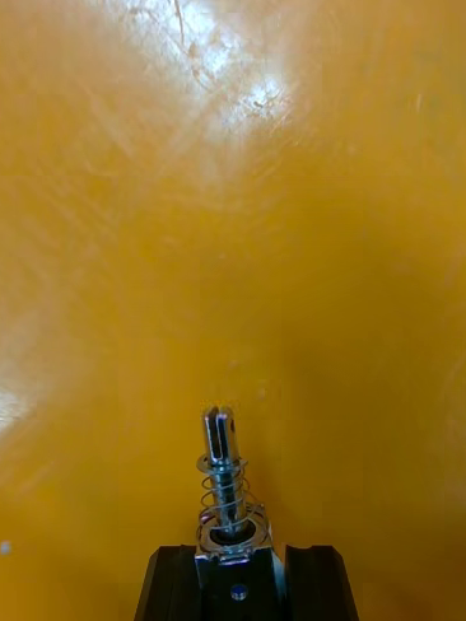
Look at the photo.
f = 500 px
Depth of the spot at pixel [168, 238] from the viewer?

0.100 m.

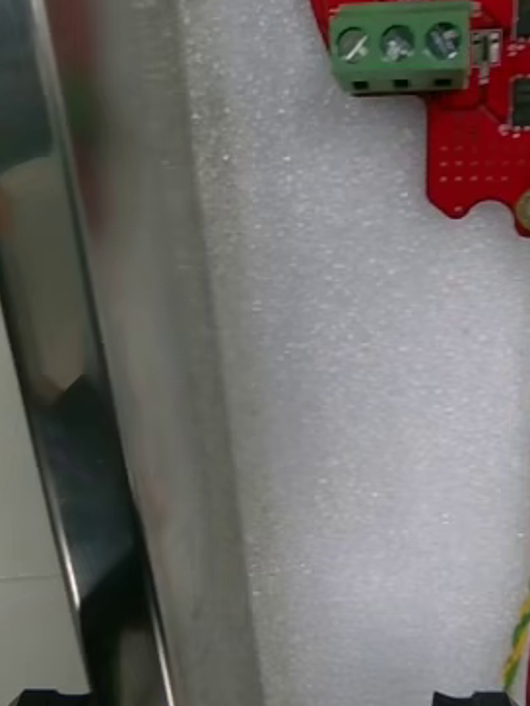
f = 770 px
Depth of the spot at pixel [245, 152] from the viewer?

0.103 m.

